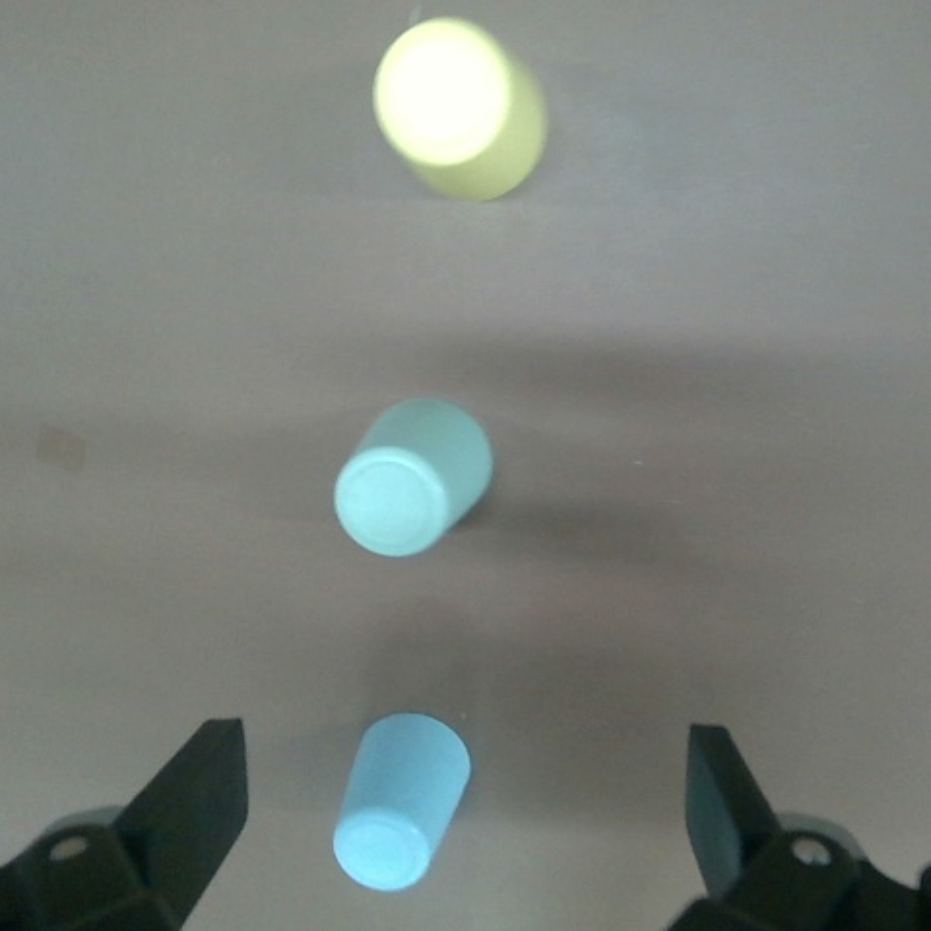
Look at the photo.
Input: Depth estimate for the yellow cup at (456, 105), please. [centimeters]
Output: Roughly 30.9 cm.
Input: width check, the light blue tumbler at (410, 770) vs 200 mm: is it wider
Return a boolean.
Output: false
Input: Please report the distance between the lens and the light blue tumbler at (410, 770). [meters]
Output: Close to 0.451 m.
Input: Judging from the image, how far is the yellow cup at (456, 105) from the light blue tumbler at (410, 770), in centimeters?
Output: Around 36.4 cm.
